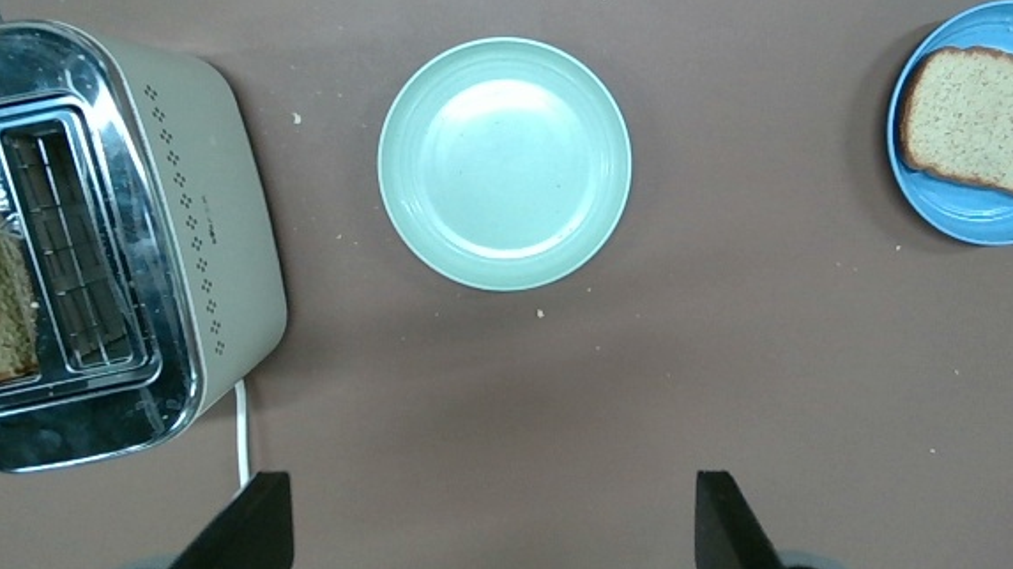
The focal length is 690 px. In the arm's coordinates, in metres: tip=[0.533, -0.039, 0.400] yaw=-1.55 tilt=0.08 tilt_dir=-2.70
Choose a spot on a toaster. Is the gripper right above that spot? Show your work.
Toaster: at (115, 170)
Going straight down, the gripper lands at: (511, 226)
Gap right in the image ≈ -0.213 m
Gap up in the image ≈ 0.065 m
Image right, in the arm's axes = (cos(yaw), sin(yaw)) = (cos(-1.55), sin(-1.55)) = (0.021, -1.000)
Image up, in the arm's axes = (-sin(yaw), cos(yaw)) = (1.000, 0.021)
Move = gap right × image right + gap up × image up = -0.213 × (0.021, -1.000) + 0.065 × (1.000, 0.021) = (0.061, 0.214) m
Goal = tip + move = (0.533, -0.039) + (0.061, 0.214) = (0.594, 0.175) m
Length of the move = √(0.061² + 0.214²) = 0.223 m
Lined up (within 0.02 m)? 0.223 ≥ 0.02, so no
